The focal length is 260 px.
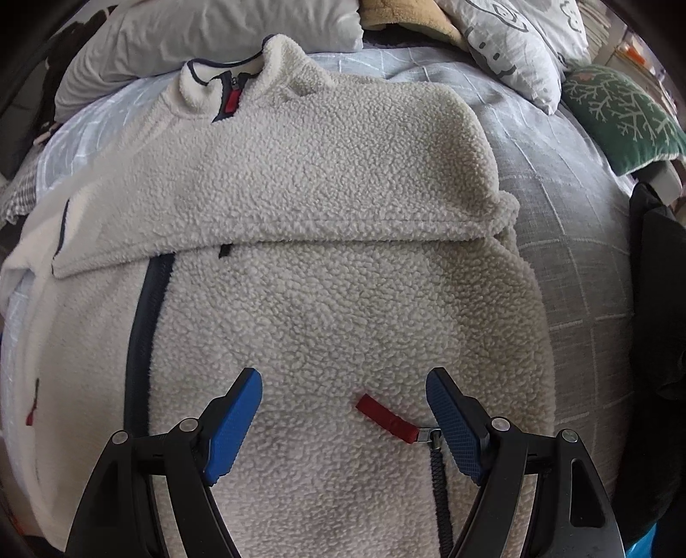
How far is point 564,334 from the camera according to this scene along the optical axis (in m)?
0.141

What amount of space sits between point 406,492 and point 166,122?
1.498 feet

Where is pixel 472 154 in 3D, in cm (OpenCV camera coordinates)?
(9.9, -11.3, 16.2)

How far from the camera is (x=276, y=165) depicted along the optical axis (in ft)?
0.592

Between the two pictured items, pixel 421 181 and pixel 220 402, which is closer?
pixel 220 402

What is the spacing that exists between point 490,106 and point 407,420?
36.6 centimetres

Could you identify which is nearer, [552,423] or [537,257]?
[552,423]

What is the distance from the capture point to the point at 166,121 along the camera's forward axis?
0.231 m

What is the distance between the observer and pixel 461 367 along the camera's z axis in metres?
0.145

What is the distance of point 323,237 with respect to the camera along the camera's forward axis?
167 millimetres

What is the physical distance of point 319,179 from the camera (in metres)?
0.176

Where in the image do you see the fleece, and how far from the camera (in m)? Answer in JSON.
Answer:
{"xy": [325, 300], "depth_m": 0.159}

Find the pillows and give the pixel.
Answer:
(206, 30)

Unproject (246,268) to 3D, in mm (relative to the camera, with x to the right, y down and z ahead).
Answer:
(-63, -22, 165)

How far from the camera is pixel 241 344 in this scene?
0.486 feet

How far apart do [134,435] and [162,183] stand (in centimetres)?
20.0

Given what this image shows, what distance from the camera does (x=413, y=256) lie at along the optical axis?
0.173 meters

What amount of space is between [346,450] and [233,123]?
0.293 metres

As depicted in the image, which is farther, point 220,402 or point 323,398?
point 323,398

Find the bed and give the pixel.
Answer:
(570, 240)
